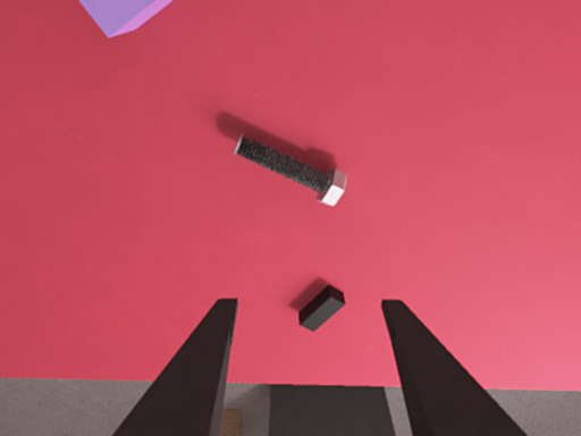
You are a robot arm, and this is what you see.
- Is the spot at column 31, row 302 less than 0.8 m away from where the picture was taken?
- yes
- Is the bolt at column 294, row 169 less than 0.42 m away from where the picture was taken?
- yes
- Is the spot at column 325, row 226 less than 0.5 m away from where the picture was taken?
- yes
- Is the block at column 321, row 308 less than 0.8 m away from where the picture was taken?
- yes
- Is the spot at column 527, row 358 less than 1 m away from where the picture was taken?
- yes
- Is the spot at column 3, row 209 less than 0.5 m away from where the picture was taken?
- yes
